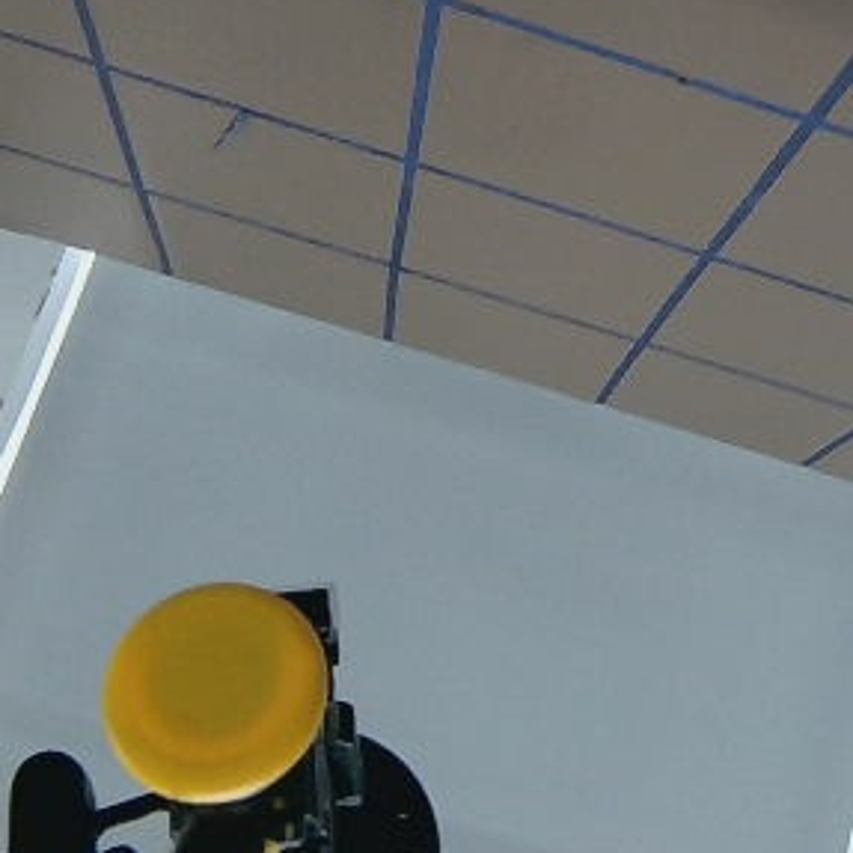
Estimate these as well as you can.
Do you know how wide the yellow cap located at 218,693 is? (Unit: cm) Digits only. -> 4.4
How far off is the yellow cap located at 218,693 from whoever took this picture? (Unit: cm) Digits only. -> 27.2
